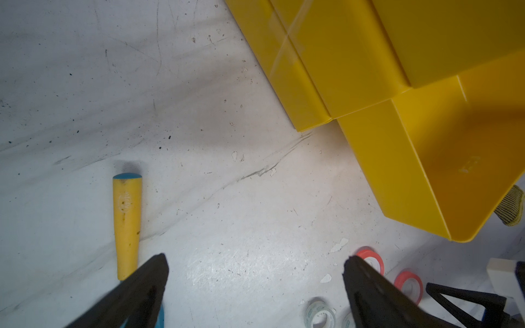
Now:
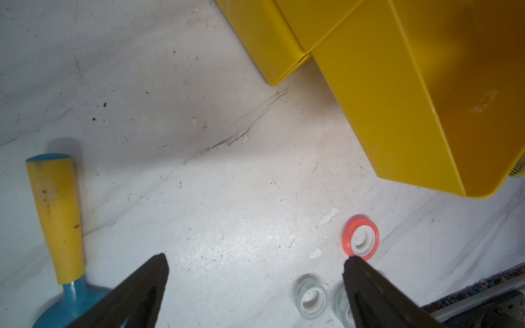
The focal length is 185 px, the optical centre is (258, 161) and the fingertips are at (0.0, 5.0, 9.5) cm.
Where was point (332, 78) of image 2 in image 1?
[352, 139]
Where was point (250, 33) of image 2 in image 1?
[287, 94]
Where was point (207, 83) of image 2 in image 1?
[247, 125]
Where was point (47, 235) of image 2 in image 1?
[117, 237]
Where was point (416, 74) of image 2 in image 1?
[413, 152]
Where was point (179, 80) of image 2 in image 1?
[226, 122]
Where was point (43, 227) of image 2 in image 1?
[116, 230]
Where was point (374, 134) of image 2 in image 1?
[382, 183]
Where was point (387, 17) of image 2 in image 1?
[393, 116]
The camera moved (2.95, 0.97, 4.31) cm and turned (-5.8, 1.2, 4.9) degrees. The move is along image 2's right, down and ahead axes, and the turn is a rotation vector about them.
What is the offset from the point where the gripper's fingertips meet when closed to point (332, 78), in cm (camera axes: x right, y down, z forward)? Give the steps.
In image 1: (352, 139)
Lens distortion: small, but non-square pixels can throw off triangulation
Depth ~ 12.9 cm
Right of the camera ~ 5.2 cm
Down from the camera ~ -5.4 cm
Offset = (right, down, depth) - fingertips = (5.2, -5.4, 12.9) - (0.0, 5.0, 9.5) = (5.2, -10.4, 3.4) cm
Between the fingers? no
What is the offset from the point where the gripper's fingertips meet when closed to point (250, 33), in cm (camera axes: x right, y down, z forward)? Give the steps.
In image 1: (287, 94)
Lens distortion: small
Without the rotation = (287, 94) rotated by (5.8, -1.2, -4.9) degrees = (277, 70)
Shift in y = 70 - 33 = 37 px
Pixels from centre = 70 - 161 = -91 px
Depth = (focal length * move down - pixels from centre * move ahead) / shift = (185 * 0.97 - (-91) * 4.31) / 37 = (179.45 - (-392.21)) / 37 = 571.66 / 37 = 15.5 cm
Right of the camera ~ -0.6 cm
Down from the camera ~ -10.1 cm
Offset = (right, down, depth) - fingertips = (-0.6, -10.1, 15.5) - (0.0, 5.0, 9.5) = (-0.6, -15.1, 6.0) cm
Between the fingers? no
